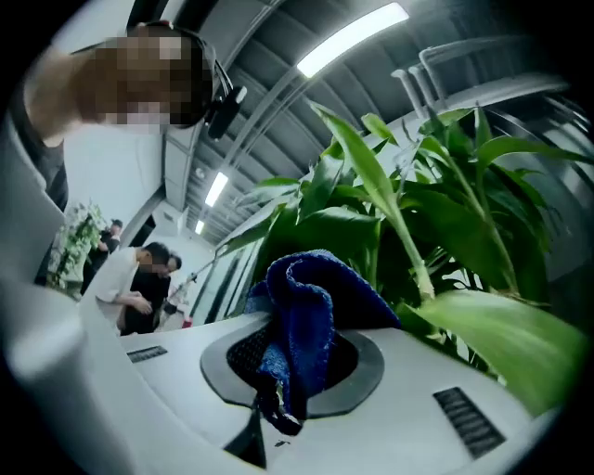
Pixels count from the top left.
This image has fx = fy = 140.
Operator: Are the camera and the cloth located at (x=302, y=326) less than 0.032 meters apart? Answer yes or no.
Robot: no
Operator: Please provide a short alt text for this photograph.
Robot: A fisheye view shows a crumpled cloth draped over a dark round fixture on a pale surface, with a leafy plant behind it and people in the background.
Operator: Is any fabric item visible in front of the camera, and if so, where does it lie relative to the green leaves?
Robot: Yes, in front of them.
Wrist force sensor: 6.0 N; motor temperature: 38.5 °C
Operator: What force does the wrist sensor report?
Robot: The wrist sensor reports a force of 6.0 N.
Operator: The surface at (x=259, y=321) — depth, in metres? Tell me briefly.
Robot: 0.08 meters.
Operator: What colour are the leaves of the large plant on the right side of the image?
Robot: The leaves of the plant are green.
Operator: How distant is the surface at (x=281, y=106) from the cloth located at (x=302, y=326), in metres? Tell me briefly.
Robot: About 2.38 meters, straight-line.
